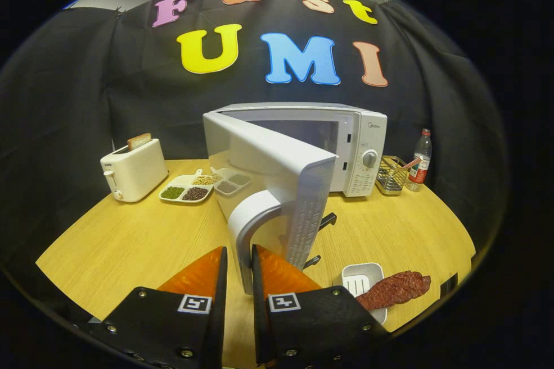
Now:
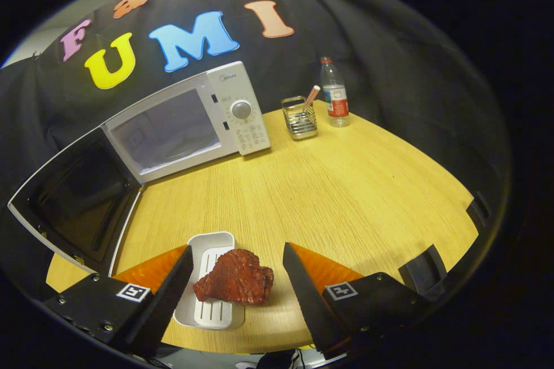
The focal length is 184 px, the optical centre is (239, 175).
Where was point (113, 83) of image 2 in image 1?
[204, 69]
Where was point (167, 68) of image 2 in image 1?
[268, 78]
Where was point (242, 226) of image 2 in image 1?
[360, 262]
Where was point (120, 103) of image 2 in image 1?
[205, 93]
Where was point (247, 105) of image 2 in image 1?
[375, 156]
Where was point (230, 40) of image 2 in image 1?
[334, 74]
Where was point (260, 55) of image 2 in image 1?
[354, 97]
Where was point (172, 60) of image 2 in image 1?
[276, 72]
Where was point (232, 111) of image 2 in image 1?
[363, 157]
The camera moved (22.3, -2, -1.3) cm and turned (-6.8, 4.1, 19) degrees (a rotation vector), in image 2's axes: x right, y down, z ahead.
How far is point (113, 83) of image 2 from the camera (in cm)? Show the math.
In image 1: (204, 69)
Lens distortion: too large to triangulate
Depth ≈ 62.7 cm
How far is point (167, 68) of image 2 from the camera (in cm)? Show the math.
In image 1: (268, 78)
Lens distortion: too large to triangulate
Depth ≈ 63.8 cm
